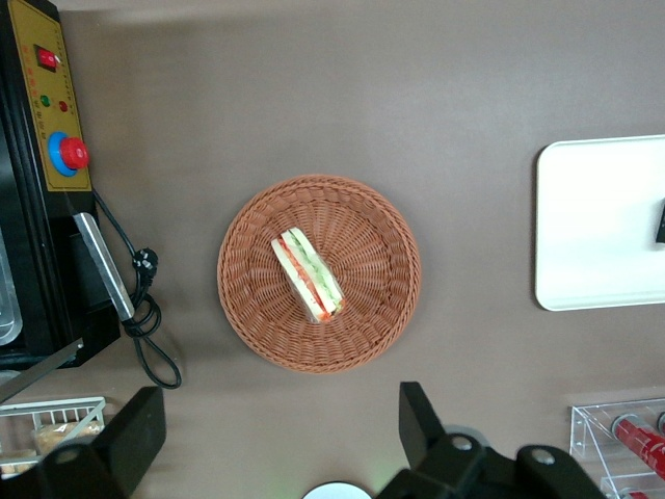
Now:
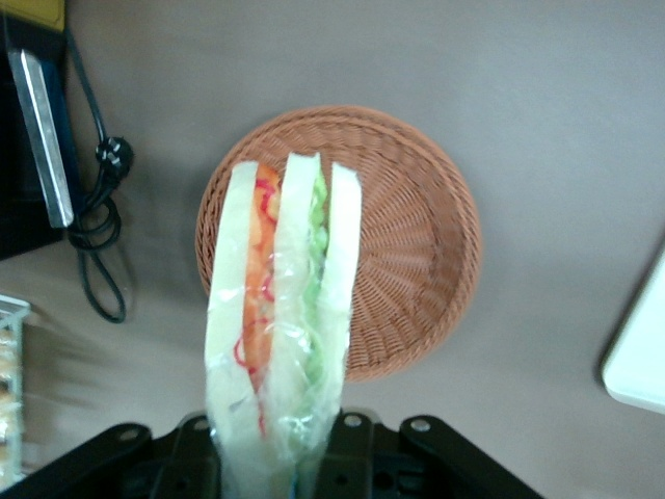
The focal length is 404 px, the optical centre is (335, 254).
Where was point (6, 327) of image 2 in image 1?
[94, 419]
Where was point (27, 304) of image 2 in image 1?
[102, 398]
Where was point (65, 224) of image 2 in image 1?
[130, 316]
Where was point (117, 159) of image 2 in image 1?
[149, 263]
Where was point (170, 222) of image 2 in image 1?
[196, 297]
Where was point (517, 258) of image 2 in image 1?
[445, 238]
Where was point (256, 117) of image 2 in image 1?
[236, 204]
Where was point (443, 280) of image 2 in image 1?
[399, 270]
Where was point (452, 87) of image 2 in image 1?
[358, 143]
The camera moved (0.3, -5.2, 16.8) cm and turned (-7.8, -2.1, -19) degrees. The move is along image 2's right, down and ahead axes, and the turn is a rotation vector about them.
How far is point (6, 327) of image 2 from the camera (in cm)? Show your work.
In image 1: (94, 419)
Lens distortion: small
Corrected for the turn = (94, 419) rotated by (7.8, 2.1, 19) degrees = (91, 277)
Shift in x = 91 - 6 = 85 px
Pixels from centre = 91 - 335 = -244 px
Depth = (focal length · move right - pixels from centre · move ahead) / shift = (404 · 0.3 - (-244) · 16.8) / 85 = (121.2 - (-4099.2)) / 85 = 4220.4 / 85 = 49.7 cm
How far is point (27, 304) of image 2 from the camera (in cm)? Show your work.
In image 1: (102, 398)
Lens distortion: small
Corrected for the turn = (102, 398) rotated by (7.8, 2.1, 19) degrees = (103, 261)
Shift in x = 103 - 27 = 76 px
Pixels from centre = 103 - 335 = -232 px
Depth = (focal length · move right - pixels from centre · move ahead) / shift = (404 · 0.3 - (-232) · 16.8) / 76 = (121.2 - (-3897.6)) / 76 = 4018.8 / 76 = 52.9 cm
